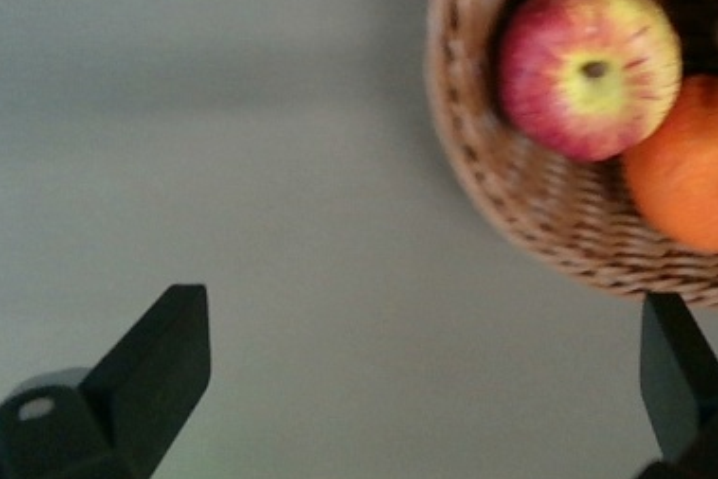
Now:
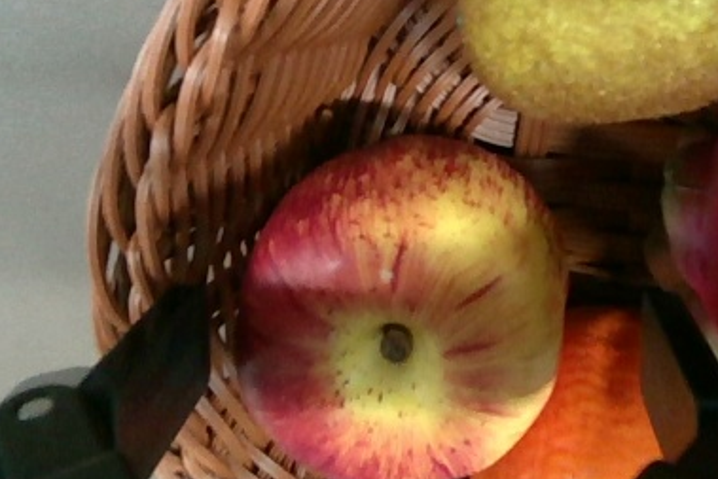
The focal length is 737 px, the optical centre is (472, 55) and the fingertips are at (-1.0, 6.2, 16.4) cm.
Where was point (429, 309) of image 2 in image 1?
[613, 45]
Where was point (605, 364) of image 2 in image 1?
[700, 93]
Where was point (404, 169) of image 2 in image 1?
out of view
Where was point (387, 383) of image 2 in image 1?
[592, 90]
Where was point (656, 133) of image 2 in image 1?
out of view
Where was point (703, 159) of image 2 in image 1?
out of view
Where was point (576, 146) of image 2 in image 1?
out of view
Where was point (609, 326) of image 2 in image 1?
[698, 78]
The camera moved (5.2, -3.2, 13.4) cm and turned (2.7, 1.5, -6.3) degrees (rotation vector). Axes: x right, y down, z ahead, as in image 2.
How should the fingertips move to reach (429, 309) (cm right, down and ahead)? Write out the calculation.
Match in image 1: (613, 45)
Lens distortion: small
Corrected for the turn = (613, 45) rotated by (-2.7, -1.5, 6.3) degrees = (592, 94)
Parallax in y = 94 - 309 = -215 px
Pixels from centre = 94 - 55 = 39 px
Depth = (focal length × move down - pixels from centre × move ahead) / parallax = (737 × (-3.2) - 39 × 13.4) / (-215) = (-2358.4 - 522.6) / (-215) = -2881 / (-215) = 13.4 cm
Right of the camera = (x - centre x) × depth / focal length = (429 - 472) × 13.4 / 737 = -0.8 cm
Down from the camera = (y - centre y) × depth / focal length = (309 - 55) × 13.4 / 737 = 4.6 cm
From the fingertips = (right, down, depth) - fingertips = (-0.8, 4.6, 13.4) - (-1.0, 6.2, 16.4) = (0.2, -1.6, -3.0) cm
Would closing now pinch that exact spot? no
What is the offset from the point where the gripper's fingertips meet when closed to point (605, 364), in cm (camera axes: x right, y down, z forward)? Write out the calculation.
Match in image 1: (700, 93)
Lens distortion: small
Corrected for the turn = (700, 93) rotated by (-2.7, -1.5, 6.3) degrees = (673, 151)
Parallax in y = 151 - 364 = -213 px
Pixels from centre = 151 - 55 = 96 px
Depth = (focal length × move down - pixels from centre × move ahead) / parallax = (737 × (-3.2) - 96 × 13.4) / (-213) = (-2358.4 - 1286.4) / (-213) = -3644.8 / (-213) = 17.1 cm
Right of the camera = (x - centre x) × depth / focal length = (605 - 472) × 17.1 / 737 = 3.1 cm
Down from the camera = (y - centre y) × depth / focal length = (364 - 55) × 17.1 / 737 = 7.2 cm
From the fingertips = (right, down, depth) - fingertips = (3.1, 7.2, 17.1) - (-1.0, 6.2, 16.4) = (4.1, 1.0, 0.7) cm
Would closing now pinch that exact spot? maybe
